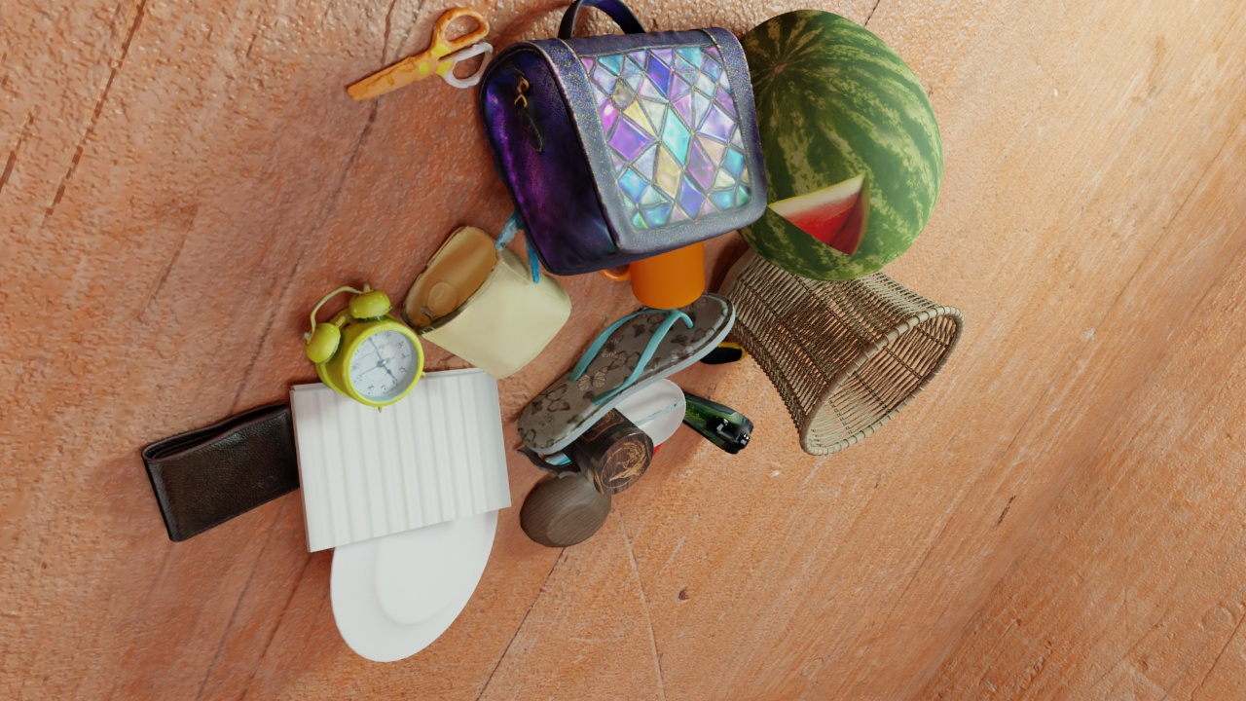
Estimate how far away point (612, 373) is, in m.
0.93
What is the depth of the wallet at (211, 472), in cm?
76.7
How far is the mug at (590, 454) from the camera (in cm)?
97.5
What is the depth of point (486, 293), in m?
0.77
